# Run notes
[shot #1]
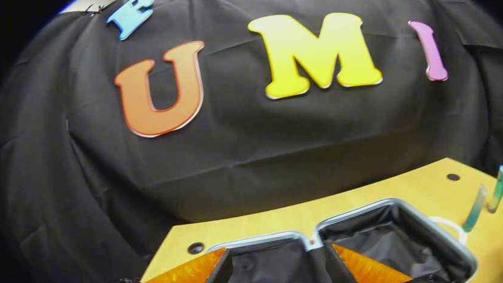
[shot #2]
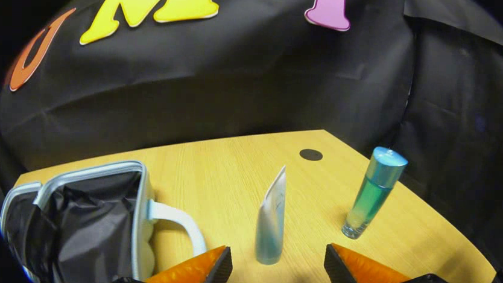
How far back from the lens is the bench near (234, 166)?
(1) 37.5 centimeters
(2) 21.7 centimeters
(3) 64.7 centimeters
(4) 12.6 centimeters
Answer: 1
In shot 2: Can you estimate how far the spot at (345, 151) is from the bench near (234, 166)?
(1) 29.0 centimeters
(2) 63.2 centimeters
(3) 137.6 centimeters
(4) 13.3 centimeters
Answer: 1
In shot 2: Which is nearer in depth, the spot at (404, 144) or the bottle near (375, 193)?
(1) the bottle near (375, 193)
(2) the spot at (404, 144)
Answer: 1
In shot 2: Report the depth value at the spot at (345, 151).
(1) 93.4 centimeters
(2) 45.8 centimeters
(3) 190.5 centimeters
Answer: 2
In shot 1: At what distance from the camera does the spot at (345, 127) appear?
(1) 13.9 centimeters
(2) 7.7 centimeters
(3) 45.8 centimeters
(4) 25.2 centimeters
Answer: 3
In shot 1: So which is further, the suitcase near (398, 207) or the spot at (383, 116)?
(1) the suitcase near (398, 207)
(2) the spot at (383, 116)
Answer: 2
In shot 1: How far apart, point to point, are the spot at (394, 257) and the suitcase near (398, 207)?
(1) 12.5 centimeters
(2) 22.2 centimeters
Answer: 1
